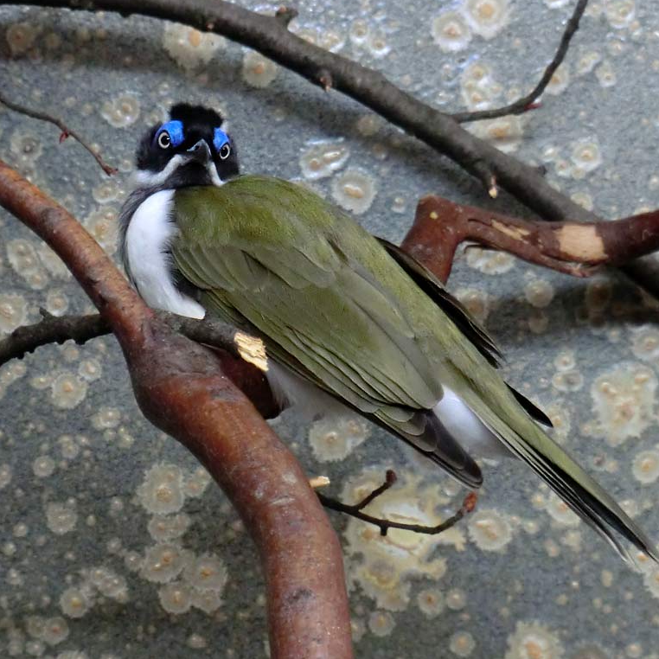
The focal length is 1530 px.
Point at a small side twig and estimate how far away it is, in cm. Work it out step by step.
Position in the image: (392, 523)
Opposite edges: (319, 499), (470, 511)
Apparent size = sqrt((470 - 319)**2 + (511 - 499)**2) = 151 px
Physical size ~ 6.3 cm
Distance = focal length * physical size / apparent size = 1530 * 6.3 / 151 = 63.8 cm
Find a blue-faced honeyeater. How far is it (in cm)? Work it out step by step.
Position in the image: (333, 311)
Opposite edges: (138, 164), (653, 549)
Apparent size = sqrt((653 - 138)**2 + (549 - 164)**2) = 643 px
Physical size ~ 25.5 cm
Distance = focal length * physical size / apparent size = 1530 * 25.5 / 643 = 60.7 cm
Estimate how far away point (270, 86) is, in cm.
76.7
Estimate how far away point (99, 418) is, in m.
0.721
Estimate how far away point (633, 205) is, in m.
0.761
